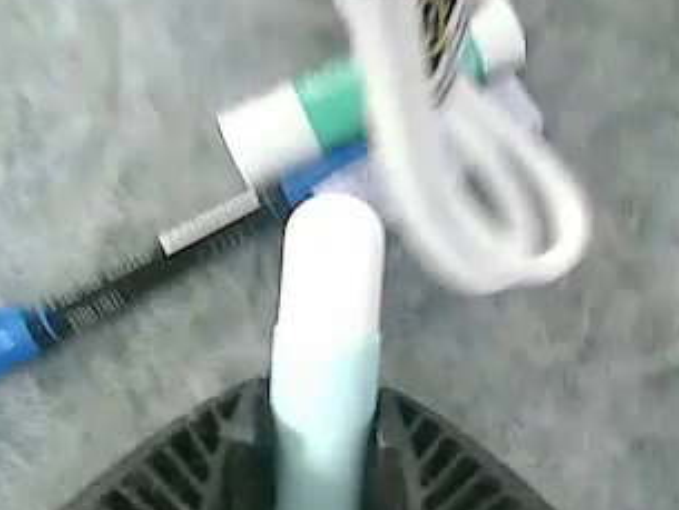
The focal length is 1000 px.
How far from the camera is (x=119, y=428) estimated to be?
264 mm

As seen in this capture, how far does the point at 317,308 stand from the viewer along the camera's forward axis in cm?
12.6

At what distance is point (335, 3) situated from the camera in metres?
0.286

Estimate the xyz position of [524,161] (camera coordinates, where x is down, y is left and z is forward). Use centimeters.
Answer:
(-2.2, -4.3, 22.9)

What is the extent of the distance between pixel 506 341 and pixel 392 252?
0.038 metres

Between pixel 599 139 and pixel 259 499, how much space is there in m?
0.168

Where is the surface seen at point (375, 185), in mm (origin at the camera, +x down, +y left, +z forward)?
(-18, -9, 266)

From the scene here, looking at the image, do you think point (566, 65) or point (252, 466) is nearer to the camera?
point (252, 466)

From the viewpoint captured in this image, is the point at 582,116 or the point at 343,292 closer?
the point at 343,292

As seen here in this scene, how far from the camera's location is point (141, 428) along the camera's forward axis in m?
0.263

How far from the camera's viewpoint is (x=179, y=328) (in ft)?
0.881

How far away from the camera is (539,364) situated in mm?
248

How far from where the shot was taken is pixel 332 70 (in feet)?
0.890

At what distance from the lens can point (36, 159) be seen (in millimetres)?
290

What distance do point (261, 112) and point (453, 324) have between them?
0.074 m

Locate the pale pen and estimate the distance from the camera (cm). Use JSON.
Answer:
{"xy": [326, 308], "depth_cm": 12.6}

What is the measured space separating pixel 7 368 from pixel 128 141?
0.070 m
